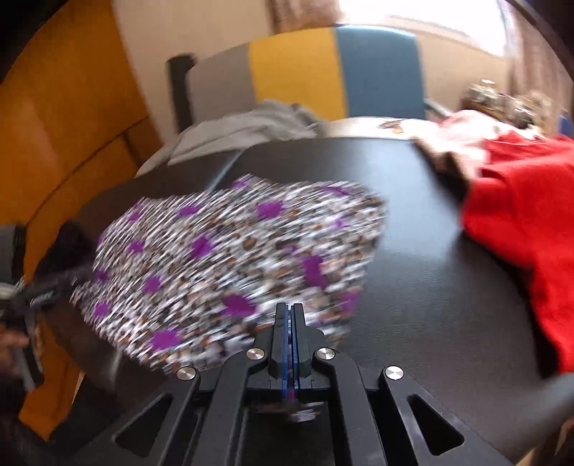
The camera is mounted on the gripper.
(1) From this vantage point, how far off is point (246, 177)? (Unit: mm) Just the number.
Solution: 377
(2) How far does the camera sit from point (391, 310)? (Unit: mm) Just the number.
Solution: 174
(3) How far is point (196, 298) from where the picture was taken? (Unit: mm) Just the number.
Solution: 212
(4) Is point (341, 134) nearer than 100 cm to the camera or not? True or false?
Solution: true
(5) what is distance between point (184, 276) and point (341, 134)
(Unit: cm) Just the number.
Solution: 66.2
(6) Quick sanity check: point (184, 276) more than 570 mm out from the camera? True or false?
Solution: false
